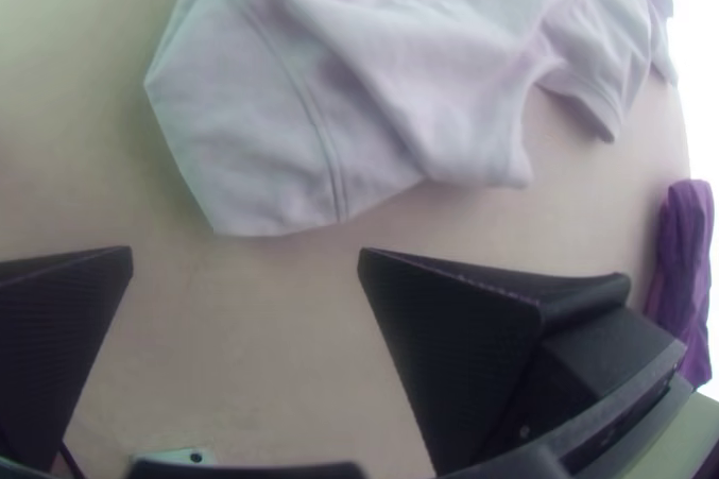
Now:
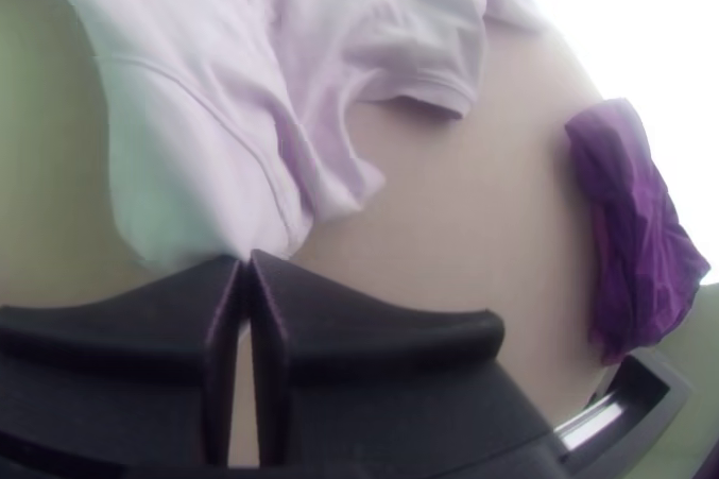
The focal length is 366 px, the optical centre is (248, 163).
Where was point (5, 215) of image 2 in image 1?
[73, 92]
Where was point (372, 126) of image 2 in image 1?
[540, 117]
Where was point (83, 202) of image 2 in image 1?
hidden
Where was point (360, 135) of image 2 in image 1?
[529, 122]
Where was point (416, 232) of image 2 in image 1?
[543, 246]
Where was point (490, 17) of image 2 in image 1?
[639, 49]
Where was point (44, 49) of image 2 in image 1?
out of view
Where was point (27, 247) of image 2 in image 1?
[95, 143]
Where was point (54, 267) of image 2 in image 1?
[132, 179]
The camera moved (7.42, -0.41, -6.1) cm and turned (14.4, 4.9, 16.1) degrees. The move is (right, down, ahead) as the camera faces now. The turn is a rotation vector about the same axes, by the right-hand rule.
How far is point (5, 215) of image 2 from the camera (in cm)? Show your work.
Match in image 1: (73, 92)
Lens distortion: too large to triangulate
Estimated depth: about 23.3 cm
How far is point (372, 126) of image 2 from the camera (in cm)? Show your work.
Match in image 1: (540, 117)
Lens distortion: too large to triangulate
Estimated depth: about 27.1 cm
